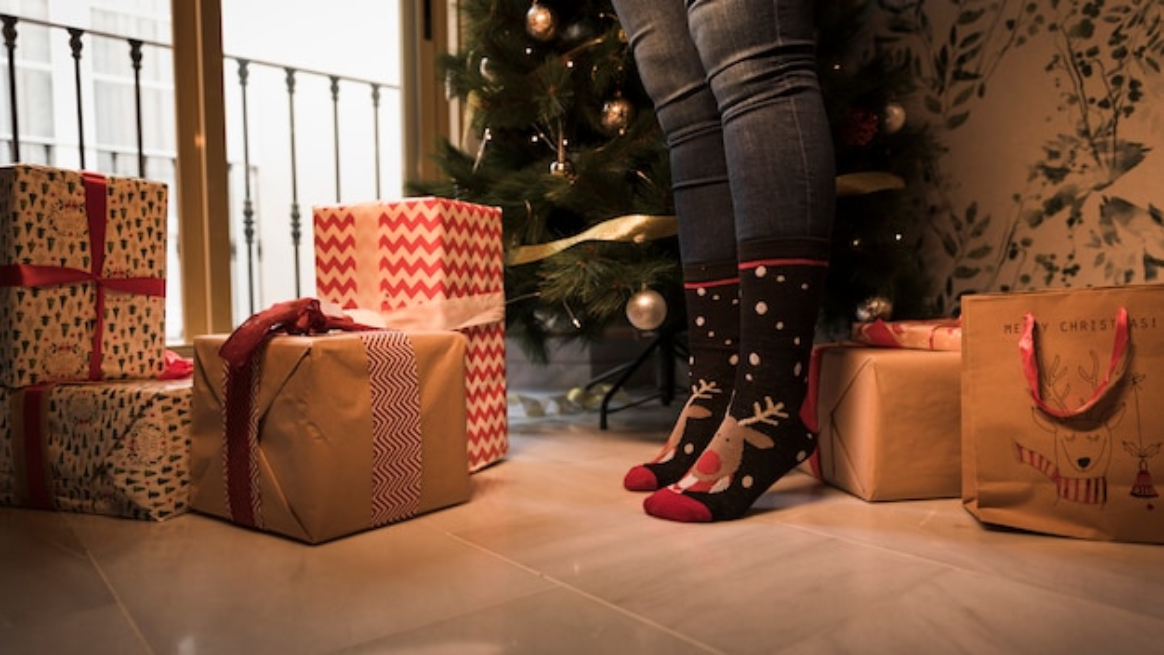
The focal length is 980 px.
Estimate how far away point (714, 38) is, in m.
1.035
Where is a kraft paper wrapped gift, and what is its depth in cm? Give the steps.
Pixel: (335, 432)
Edges: (192, 460), (463, 408)
Span in the image = √((463 - 192)² + (460 - 408)²) = 276 px
Real span ≈ 28.7 cm
Depth = focal length · real span / span in the image = 980 · 28.7 / 276 = 101.9 cm
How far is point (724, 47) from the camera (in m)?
1.032
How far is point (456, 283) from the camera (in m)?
1.310
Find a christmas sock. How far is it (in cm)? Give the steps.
Pixel: (759, 387)
Edges: (714, 518), (807, 239)
Span in the image = √((807 - 714)² + (518 - 239)²) = 294 px
Real span ≈ 31.5 cm
Depth = focal length · real span / span in the image = 980 · 31.5 / 294 = 105.0 cm
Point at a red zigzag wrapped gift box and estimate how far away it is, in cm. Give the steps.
Pixel: (428, 287)
Edges: (363, 203), (508, 438)
Span in the image = √((508 - 363)² + (438 - 203)²) = 276 px
Real span ≈ 36.7 cm
Depth = focal length · real span / span in the image = 980 · 36.7 / 276 = 130.3 cm
